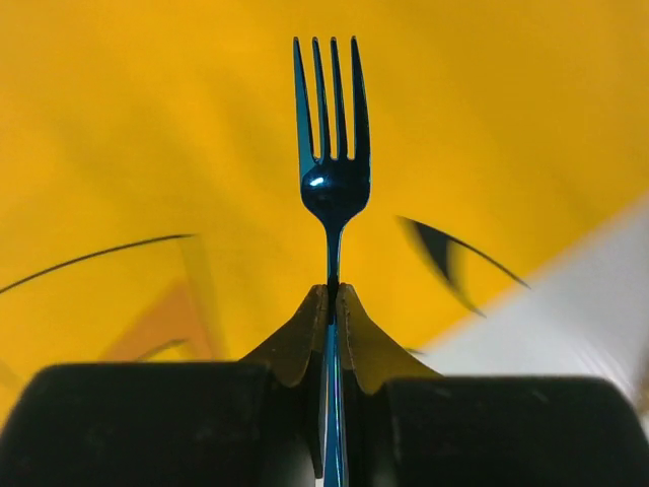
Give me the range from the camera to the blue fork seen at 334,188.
Approximately 0.131 m.

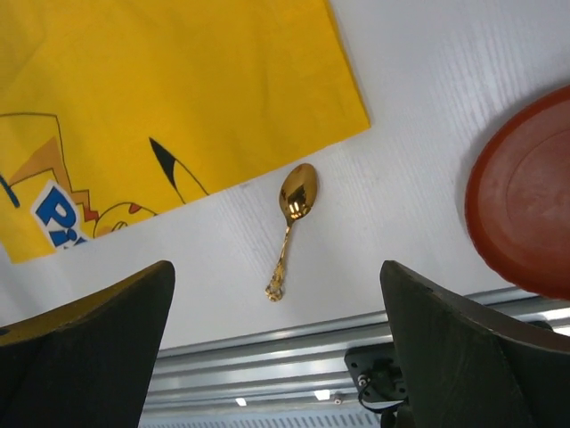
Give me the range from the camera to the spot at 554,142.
Approximately 0.260 m.

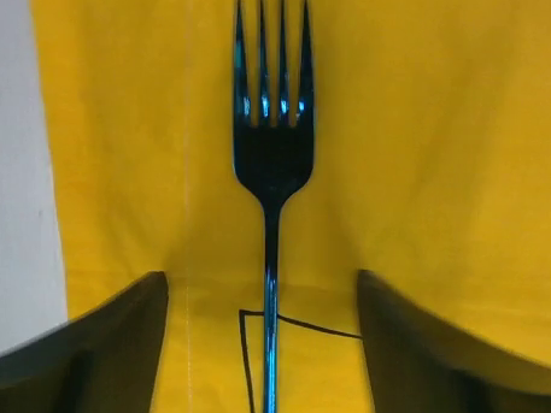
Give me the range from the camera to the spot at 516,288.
Approximately 0.150 m.

